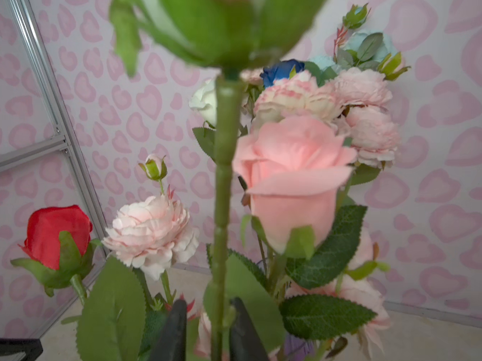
lateral correction for the pink rose @ (292, 158)	right
forward gripper travel left to the pink rose @ (292, 158)	0.027m
